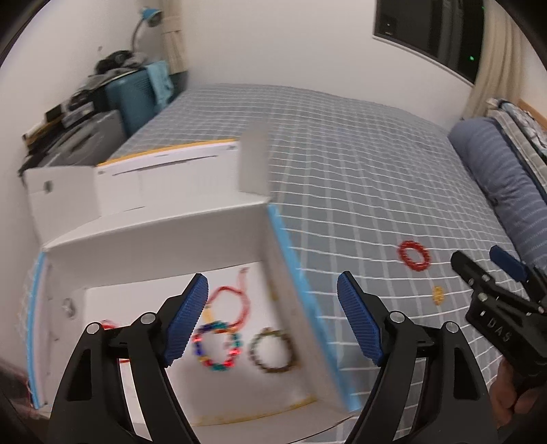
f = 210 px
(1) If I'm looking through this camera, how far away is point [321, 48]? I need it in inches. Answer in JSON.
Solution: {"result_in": 28.8}
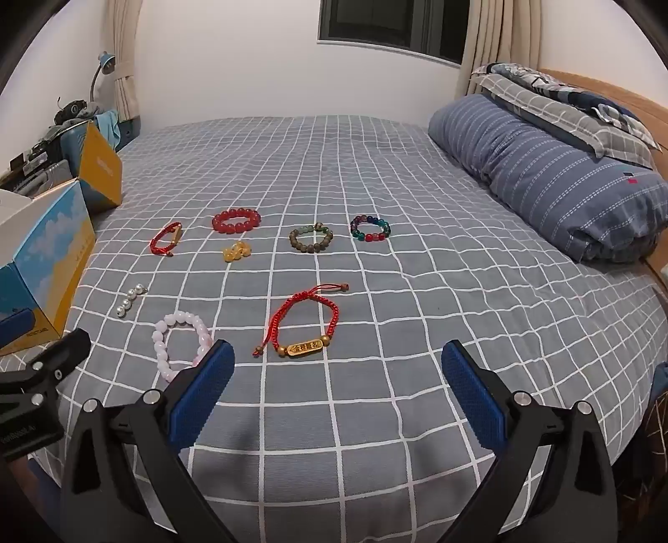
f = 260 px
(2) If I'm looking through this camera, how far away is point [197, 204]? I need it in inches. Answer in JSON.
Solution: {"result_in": 16.0}
